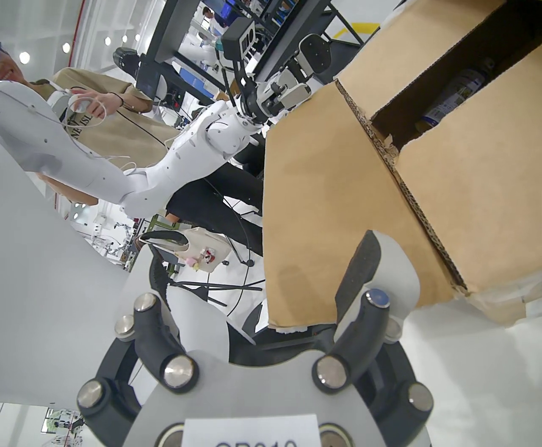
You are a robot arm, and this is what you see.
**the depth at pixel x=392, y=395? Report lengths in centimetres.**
It's 6.4 centimetres away.

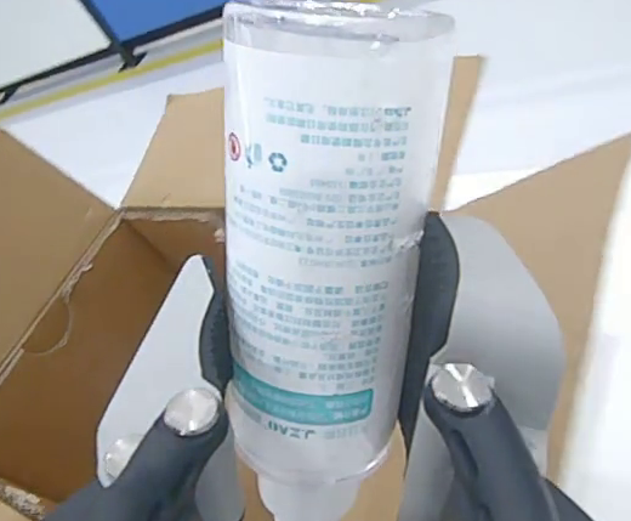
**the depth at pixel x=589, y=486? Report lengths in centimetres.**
It's 35.7 centimetres away.

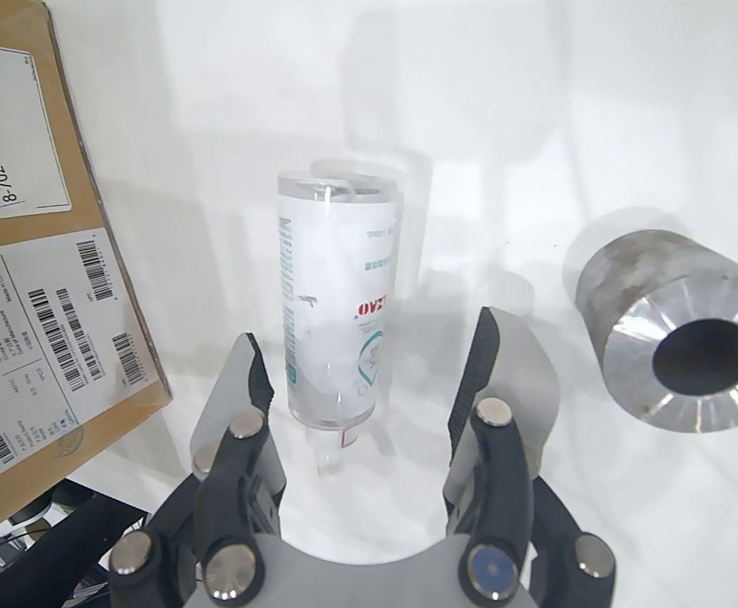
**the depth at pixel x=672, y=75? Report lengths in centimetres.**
It's 8.9 centimetres away.

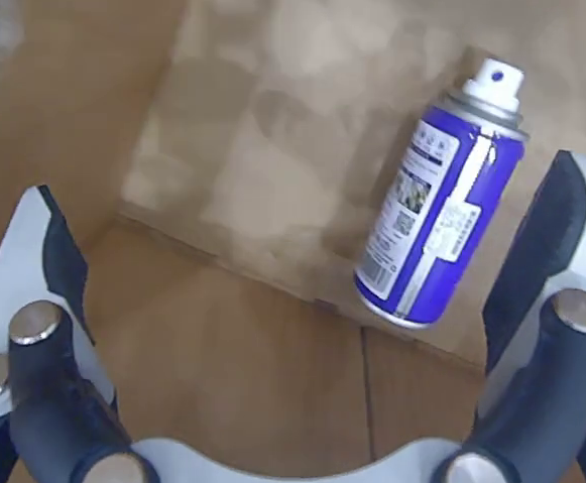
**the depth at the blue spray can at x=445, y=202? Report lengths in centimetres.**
It's 19.1 centimetres away.

